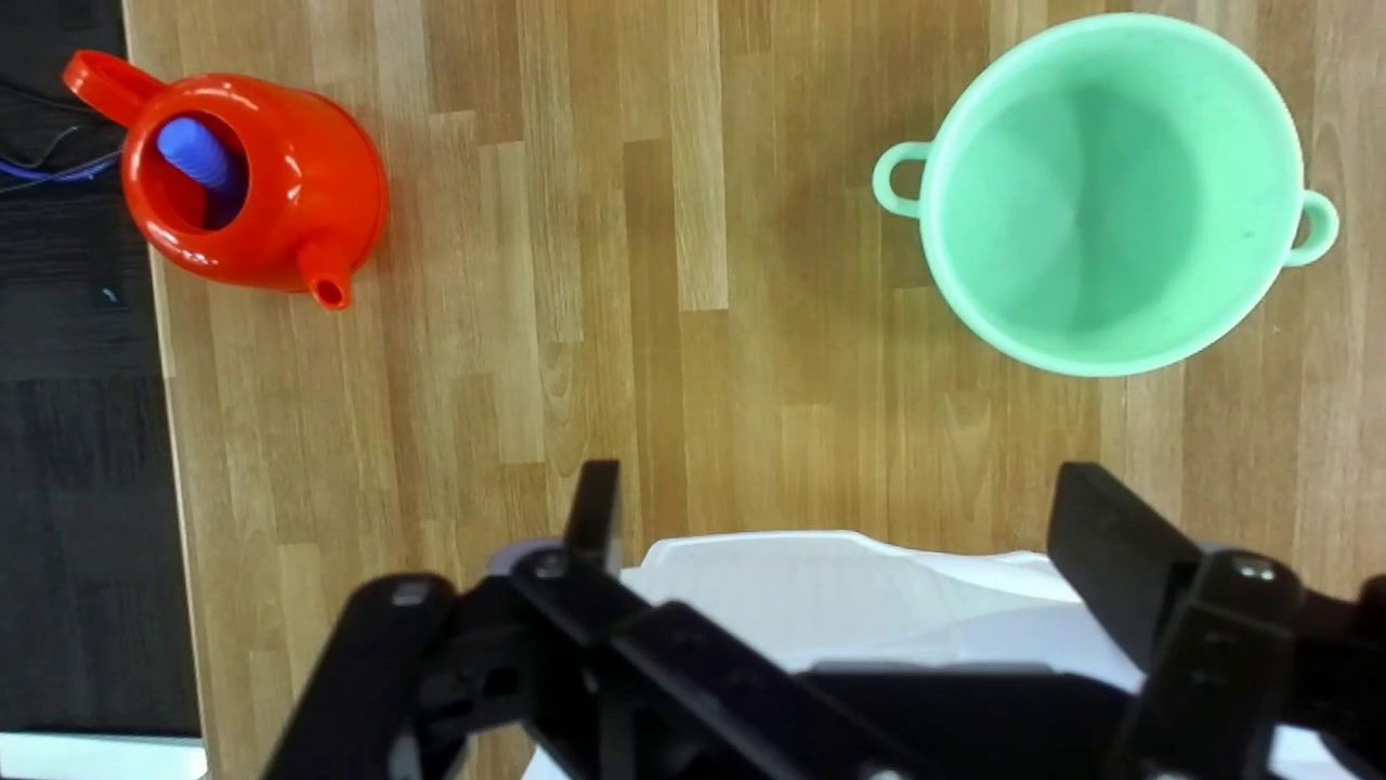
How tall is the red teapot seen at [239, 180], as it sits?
Roughly 8.7 cm.
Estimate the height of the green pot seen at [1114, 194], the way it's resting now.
Roughly 5.9 cm.
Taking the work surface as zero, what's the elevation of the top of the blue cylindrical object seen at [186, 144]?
Roughly 8.7 cm.
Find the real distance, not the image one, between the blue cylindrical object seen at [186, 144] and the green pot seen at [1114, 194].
Roughly 44.7 cm.
